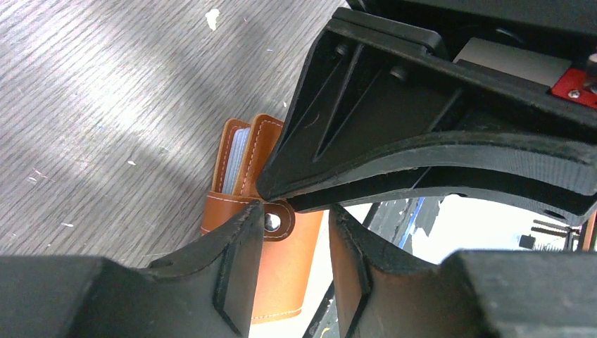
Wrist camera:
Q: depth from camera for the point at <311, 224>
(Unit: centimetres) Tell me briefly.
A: Looks like 17.6 cm.
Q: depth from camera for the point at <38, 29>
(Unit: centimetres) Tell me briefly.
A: Looks like 11.1 cm.
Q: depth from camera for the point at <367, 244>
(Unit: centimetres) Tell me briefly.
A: Looks like 8.8 cm.
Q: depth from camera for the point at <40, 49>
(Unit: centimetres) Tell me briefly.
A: Looks like 11.2 cm.
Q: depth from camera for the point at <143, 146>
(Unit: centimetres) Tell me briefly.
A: Looks like 13.9 cm.
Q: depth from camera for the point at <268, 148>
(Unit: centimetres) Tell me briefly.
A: Looks like 15.5 cm.
